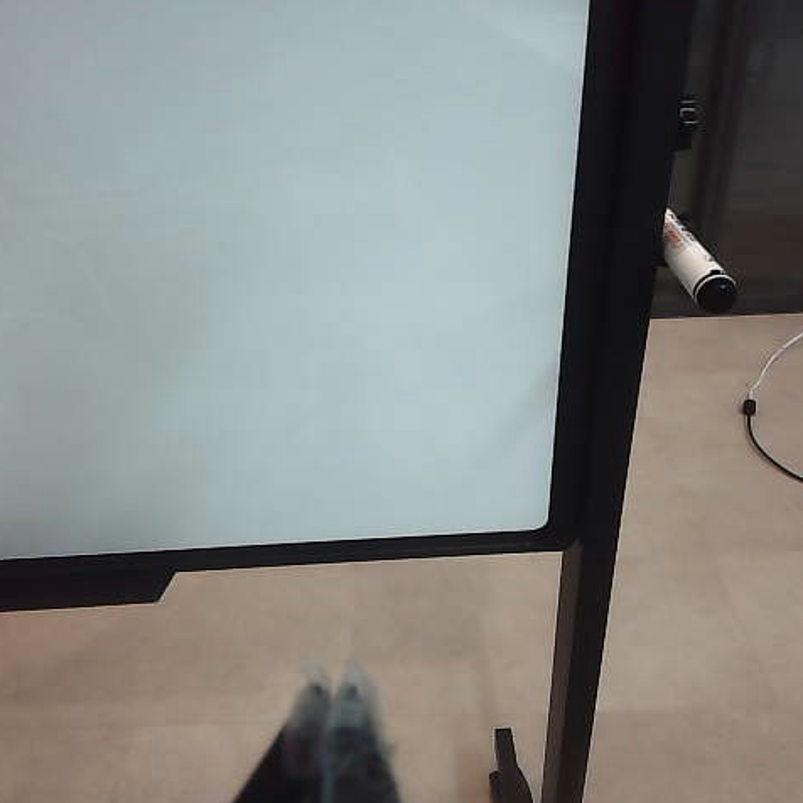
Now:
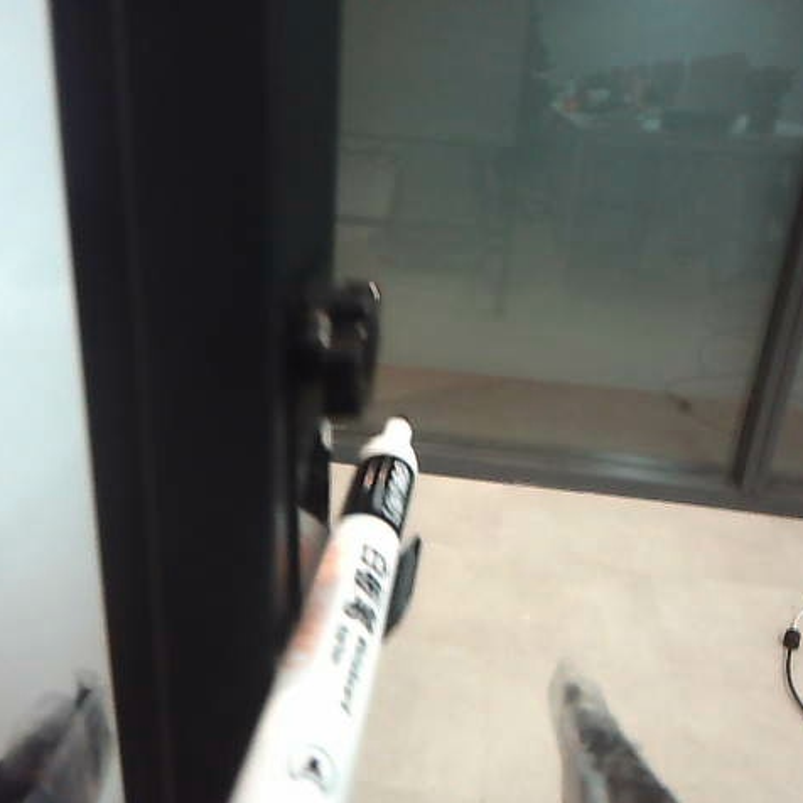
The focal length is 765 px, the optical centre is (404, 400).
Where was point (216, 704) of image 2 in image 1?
[636, 270]
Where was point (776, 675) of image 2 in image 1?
[741, 436]
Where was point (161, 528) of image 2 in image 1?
[625, 199]
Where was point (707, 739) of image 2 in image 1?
[695, 490]
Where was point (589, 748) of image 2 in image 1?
on the gripper
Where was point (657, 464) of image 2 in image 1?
hidden
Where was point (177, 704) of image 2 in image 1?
[618, 275]
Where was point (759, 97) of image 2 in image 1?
out of view
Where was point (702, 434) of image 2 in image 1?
hidden
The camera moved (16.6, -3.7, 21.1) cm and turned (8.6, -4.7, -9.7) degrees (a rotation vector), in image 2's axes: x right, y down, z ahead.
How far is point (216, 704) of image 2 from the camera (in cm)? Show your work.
Match in image 1: (636, 270)
Lens distortion: small
With the camera's turn undone = (636, 270) rotated by (-8.6, 4.7, 9.7) degrees = (713, 430)
Shift in x = 713 − 216 = 497 px
Pixels from centre = 713 − 404 = 309 px
Depth = (focal length × move right − pixels from centre × move ahead) ÷ shift = (765 × 16.6 − 309 × 21.1) ÷ 497 = (12699 − 6519.9) ÷ 497 = 6179.1 ÷ 497 = 12.4 cm
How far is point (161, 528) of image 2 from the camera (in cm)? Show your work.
Match in image 1: (625, 199)
Lens distortion: small
With the camera's turn undone = (625, 199) rotated by (-8.6, 4.7, 9.7) degrees = (710, 359)
Shift in x = 710 − 161 = 549 px
Pixels from centre = 710 − 404 = 306 px
Depth = (focal length × move right − pixels from centre × move ahead) ÷ shift = (765 × 16.6 − 306 × 21.1) ÷ 549 = (12699 − 6456.6) ÷ 549 = 6242.4 ÷ 549 = 11.4 cm
